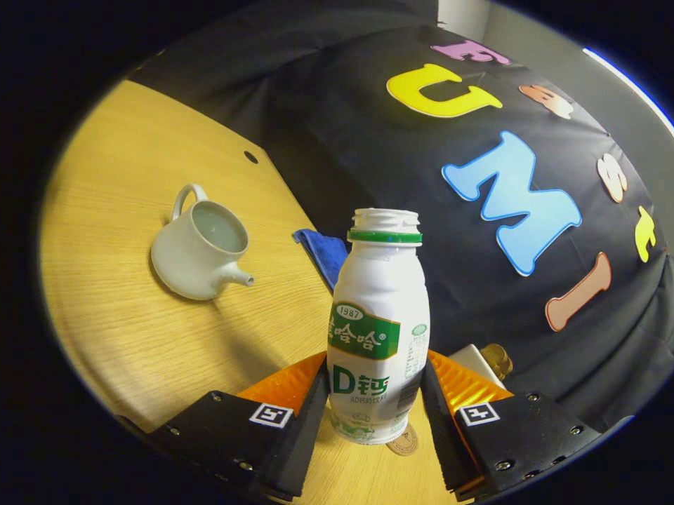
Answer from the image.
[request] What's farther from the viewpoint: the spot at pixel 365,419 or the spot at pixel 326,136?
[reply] The spot at pixel 326,136.
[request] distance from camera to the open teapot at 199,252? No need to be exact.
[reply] 11 centimetres.
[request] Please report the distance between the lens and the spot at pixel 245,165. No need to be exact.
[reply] 44 centimetres.
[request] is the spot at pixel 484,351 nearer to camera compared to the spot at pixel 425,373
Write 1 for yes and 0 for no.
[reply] 0
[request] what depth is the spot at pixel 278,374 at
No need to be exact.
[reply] 11 centimetres.
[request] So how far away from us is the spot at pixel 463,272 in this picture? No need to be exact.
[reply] 39 centimetres.
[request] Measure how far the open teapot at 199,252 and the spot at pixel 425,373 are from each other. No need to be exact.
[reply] 15 centimetres.
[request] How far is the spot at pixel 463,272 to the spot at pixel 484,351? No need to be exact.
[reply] 19 centimetres.
